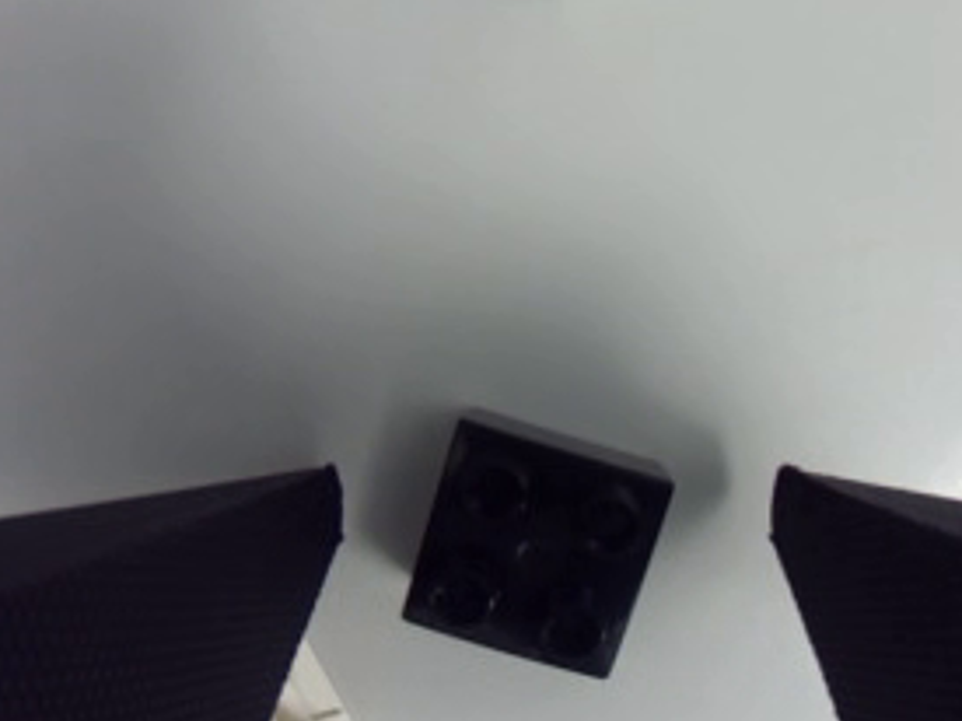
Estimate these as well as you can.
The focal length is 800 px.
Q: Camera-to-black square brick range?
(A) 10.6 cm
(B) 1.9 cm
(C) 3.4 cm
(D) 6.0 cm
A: (A)
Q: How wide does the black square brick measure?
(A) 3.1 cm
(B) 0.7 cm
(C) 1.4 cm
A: (A)
